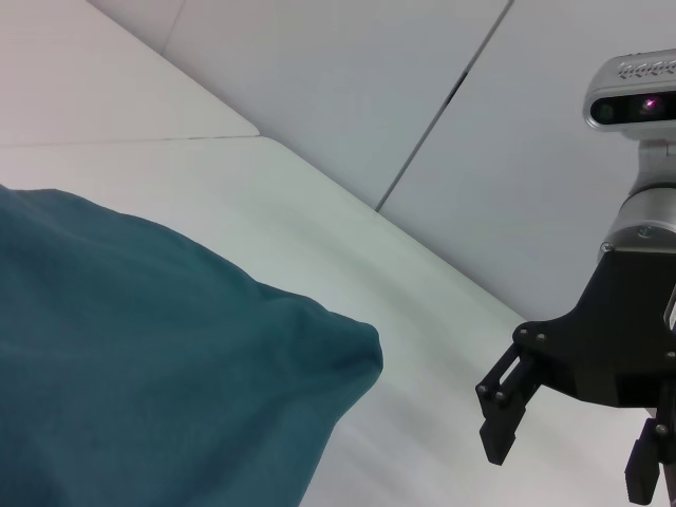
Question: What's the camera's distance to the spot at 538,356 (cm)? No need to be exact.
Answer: 31 cm

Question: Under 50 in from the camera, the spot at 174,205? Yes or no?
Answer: yes

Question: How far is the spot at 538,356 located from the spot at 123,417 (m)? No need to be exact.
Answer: 0.19 m

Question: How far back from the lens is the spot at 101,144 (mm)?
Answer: 572 mm

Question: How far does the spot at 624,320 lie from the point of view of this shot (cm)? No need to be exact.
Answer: 31 cm

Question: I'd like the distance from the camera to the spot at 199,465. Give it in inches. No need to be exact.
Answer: 10 in

